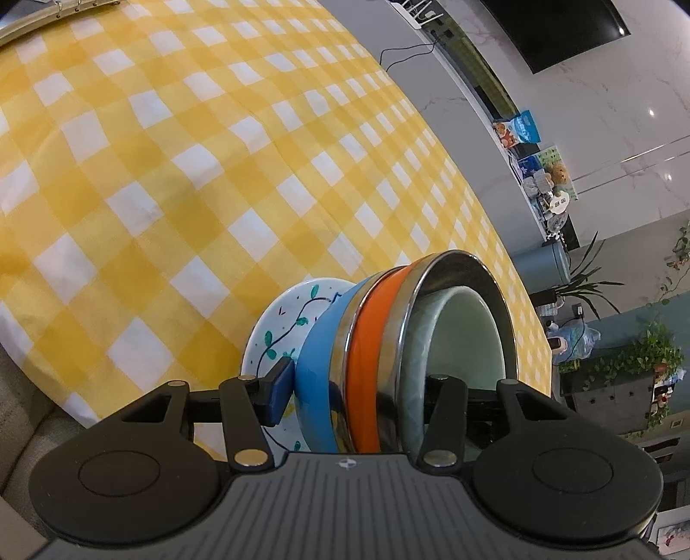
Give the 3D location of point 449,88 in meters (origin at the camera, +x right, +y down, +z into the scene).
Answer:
(0.503, -0.963, 1.278)

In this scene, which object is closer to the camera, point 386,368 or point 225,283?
point 386,368

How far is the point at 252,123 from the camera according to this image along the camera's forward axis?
20.8 cm

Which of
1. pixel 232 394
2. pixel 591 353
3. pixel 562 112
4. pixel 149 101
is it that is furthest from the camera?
pixel 591 353

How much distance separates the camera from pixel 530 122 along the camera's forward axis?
4.533 feet

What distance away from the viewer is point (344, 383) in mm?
102

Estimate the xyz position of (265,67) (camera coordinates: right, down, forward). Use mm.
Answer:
(-71, -197, 233)

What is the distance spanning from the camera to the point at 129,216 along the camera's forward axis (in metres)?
0.137

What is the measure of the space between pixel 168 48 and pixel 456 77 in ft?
5.292

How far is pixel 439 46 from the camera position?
1302 millimetres

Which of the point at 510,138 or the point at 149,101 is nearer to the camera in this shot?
the point at 149,101

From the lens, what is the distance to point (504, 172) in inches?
57.26

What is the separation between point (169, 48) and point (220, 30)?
2.68 inches

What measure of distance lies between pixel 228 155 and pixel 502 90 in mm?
1791

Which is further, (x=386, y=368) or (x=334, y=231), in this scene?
(x=334, y=231)

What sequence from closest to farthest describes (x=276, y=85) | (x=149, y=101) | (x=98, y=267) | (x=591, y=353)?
(x=98, y=267) < (x=149, y=101) < (x=276, y=85) < (x=591, y=353)

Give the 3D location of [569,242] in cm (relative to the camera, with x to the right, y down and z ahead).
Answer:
(150.0, -30.4, 175.9)

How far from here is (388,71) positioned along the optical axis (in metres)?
1.330

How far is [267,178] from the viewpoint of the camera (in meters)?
0.206

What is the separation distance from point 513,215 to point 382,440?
1816 mm

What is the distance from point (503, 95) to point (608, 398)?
259.5cm

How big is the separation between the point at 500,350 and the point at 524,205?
1.690 m

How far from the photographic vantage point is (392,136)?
35.3cm
